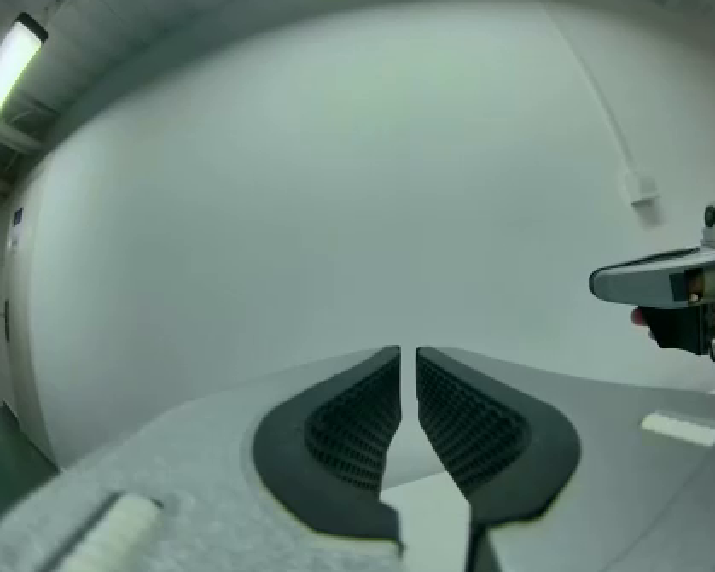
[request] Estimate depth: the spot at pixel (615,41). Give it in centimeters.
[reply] Approximately 37.8 cm
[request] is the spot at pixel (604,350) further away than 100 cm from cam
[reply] Nope
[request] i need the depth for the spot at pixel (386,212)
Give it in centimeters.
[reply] Approximately 59.4 cm
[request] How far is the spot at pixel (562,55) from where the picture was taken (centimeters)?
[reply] Approximately 45.3 cm
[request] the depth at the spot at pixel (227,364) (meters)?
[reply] Approximately 0.689 m
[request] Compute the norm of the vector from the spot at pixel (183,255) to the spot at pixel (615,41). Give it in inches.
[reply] Approximately 68.7 in
